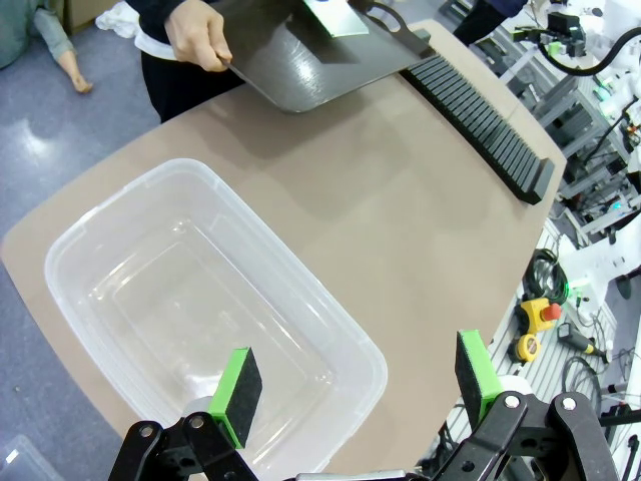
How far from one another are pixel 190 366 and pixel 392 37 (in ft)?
2.139

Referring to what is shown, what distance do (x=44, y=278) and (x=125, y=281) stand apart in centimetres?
11.0

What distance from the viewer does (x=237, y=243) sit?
411 mm

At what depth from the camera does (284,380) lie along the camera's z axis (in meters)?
0.417

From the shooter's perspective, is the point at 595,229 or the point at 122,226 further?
the point at 595,229

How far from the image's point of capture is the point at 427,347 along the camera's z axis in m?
0.505

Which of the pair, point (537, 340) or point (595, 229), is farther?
point (595, 229)

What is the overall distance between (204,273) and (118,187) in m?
0.167

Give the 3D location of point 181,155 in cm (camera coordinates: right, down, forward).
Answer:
(-19.5, -12.7, 47.7)

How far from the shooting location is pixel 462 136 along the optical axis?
72.4 centimetres

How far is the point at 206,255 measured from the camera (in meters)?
0.439

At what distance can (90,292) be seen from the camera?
0.368 m

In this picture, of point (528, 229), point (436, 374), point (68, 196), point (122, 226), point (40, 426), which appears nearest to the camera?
point (122, 226)

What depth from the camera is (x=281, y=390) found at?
16.22 inches

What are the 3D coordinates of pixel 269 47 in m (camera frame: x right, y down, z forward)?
(-0.077, -0.301, 0.492)

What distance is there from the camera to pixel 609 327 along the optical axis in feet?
3.048

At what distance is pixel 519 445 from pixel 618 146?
2.688m

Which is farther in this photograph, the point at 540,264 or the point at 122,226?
the point at 540,264

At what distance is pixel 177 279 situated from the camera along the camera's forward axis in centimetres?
41.5

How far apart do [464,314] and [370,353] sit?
0.881 feet

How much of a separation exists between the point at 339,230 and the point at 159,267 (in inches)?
9.94

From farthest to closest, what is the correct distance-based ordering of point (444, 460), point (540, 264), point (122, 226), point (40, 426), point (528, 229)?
point (40, 426)
point (540, 264)
point (528, 229)
point (444, 460)
point (122, 226)

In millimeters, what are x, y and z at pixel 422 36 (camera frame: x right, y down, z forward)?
(250, -514, 767)
